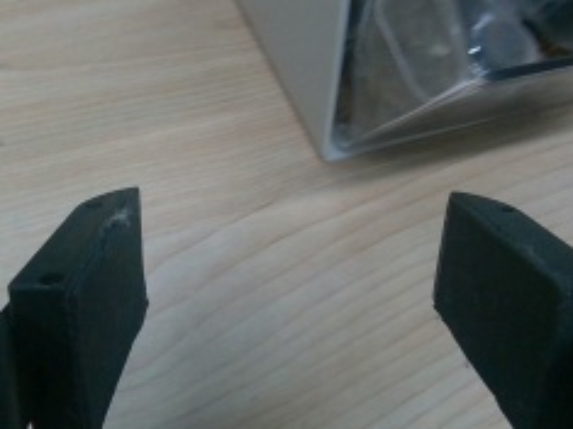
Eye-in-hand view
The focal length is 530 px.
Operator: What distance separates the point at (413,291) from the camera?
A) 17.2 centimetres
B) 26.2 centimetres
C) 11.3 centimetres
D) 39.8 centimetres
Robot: A)
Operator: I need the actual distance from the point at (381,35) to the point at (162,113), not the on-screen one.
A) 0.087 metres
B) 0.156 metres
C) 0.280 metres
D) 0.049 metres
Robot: A)
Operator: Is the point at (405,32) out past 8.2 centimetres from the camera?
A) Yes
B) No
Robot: A)
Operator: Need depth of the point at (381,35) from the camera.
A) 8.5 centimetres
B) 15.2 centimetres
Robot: B)
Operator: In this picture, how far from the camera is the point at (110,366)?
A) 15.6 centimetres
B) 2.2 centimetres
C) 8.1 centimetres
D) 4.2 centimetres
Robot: C)
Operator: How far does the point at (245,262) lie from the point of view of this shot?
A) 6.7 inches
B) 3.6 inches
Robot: A)
